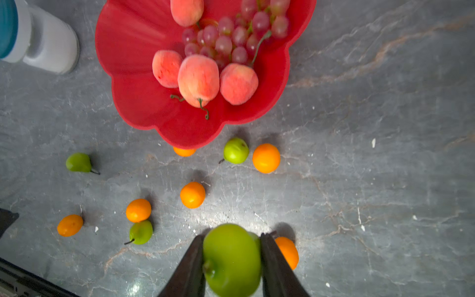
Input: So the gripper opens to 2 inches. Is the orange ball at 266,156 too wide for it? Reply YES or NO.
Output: NO
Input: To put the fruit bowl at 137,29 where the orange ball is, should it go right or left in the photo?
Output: right
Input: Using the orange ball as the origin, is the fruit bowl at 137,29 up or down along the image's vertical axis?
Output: up
